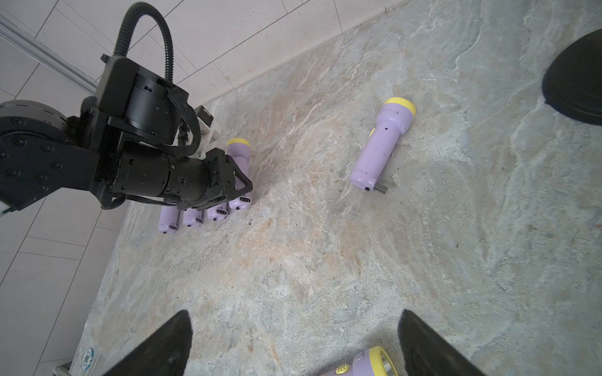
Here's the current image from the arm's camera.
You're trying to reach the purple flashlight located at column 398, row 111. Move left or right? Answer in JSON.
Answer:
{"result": "right"}
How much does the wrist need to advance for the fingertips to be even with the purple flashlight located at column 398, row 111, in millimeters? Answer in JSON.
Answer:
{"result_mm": 248}
